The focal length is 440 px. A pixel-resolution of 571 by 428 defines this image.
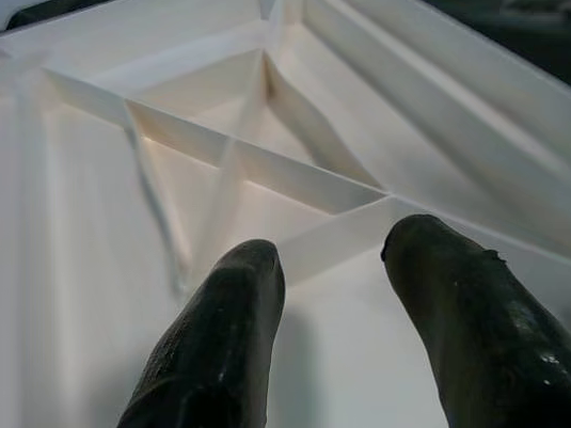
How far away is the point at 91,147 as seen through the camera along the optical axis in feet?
0.73

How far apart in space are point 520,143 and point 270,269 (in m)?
0.12

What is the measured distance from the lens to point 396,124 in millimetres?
205

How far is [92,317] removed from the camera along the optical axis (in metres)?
0.16

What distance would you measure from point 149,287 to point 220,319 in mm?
104

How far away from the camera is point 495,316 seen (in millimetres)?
62

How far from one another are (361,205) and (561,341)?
3.97 inches

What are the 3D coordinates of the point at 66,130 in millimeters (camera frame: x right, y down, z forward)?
(-119, -45, 236)

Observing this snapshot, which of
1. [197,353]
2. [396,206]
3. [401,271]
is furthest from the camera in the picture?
[396,206]

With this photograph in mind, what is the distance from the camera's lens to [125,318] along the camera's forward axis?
0.16m

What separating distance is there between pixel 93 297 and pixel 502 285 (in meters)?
0.15

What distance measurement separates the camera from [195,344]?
64 mm

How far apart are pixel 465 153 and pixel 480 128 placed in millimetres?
12

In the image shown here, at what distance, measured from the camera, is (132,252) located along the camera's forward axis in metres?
0.17

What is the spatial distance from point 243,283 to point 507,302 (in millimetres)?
42

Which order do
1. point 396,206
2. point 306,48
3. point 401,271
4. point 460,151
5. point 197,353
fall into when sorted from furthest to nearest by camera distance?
point 306,48
point 460,151
point 396,206
point 401,271
point 197,353

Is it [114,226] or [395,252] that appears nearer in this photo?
[395,252]

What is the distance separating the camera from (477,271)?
0.230 feet

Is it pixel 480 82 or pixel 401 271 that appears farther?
pixel 480 82

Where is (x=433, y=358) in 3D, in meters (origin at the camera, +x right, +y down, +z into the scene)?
(0.026, 0.025, 0.076)

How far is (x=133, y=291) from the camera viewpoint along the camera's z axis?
0.16 meters

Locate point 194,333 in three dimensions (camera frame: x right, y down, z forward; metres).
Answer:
(-0.014, 0.018, 0.065)
